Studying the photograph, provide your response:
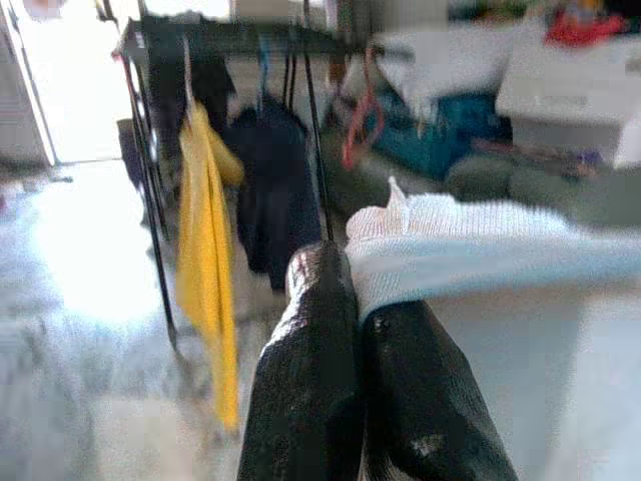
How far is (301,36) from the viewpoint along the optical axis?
1079 mm

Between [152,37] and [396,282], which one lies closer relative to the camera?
[396,282]

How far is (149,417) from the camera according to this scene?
958 millimetres

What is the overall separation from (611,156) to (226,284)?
101.0cm

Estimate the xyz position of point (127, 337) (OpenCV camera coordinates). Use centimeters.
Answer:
(-57.7, 28.3, 118.7)

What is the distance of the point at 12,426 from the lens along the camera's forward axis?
3.029 ft

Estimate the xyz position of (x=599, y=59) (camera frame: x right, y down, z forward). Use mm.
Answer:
(685, -452, 995)

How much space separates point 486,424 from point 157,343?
49.31 inches

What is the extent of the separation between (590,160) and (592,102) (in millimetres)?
144

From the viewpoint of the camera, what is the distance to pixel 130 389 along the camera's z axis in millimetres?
1023

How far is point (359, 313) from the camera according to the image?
2.73 inches

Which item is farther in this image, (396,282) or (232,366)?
(232,366)

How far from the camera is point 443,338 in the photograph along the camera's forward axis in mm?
64

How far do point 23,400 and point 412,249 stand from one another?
4.062ft

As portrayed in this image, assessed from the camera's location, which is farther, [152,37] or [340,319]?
[152,37]

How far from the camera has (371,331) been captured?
0.065 metres

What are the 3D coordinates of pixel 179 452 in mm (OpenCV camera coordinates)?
(-317, 466, 888)

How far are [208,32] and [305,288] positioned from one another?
1.120 meters

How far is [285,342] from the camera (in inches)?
2.42

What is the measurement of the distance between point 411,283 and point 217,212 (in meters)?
0.649

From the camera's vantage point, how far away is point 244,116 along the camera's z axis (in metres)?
0.773
